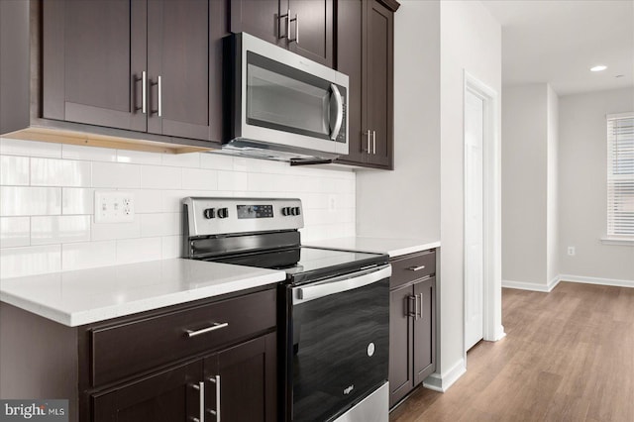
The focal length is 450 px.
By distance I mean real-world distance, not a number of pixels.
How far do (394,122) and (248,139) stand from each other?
4.61 feet

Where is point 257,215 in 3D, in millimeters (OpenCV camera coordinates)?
(-293, 22, 2186)

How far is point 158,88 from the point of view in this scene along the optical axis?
1.50m

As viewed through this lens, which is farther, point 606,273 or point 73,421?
point 606,273

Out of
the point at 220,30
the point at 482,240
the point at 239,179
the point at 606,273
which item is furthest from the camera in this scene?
the point at 606,273

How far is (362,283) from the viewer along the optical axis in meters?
1.92

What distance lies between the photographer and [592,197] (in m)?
5.98

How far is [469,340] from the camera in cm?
339

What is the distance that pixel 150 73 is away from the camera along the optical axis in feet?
4.90

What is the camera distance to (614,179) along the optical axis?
19.1 ft

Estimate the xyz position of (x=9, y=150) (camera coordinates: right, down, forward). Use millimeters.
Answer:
(-979, -194, 1425)

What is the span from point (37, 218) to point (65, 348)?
2.03ft

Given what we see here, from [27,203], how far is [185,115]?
1.93 feet

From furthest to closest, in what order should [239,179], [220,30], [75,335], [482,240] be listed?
1. [482,240]
2. [239,179]
3. [220,30]
4. [75,335]

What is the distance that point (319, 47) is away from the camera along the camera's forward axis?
226 cm

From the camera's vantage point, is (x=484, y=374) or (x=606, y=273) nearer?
(x=484, y=374)

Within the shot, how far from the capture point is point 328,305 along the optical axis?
1.75 m

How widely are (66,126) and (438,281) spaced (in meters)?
2.15

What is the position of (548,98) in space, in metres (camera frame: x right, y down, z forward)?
(2.85, -1.39, 5.52)

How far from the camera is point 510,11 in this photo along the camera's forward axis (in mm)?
3430

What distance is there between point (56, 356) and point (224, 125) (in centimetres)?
99

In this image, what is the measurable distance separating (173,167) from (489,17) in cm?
284
